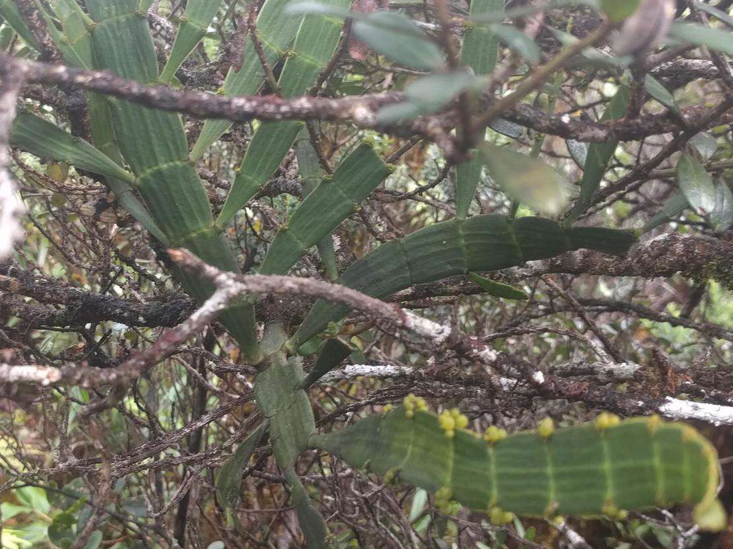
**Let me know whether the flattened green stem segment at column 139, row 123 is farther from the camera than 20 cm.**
Yes

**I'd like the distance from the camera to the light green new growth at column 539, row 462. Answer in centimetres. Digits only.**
37.9

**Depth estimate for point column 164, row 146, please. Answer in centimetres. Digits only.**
47.9

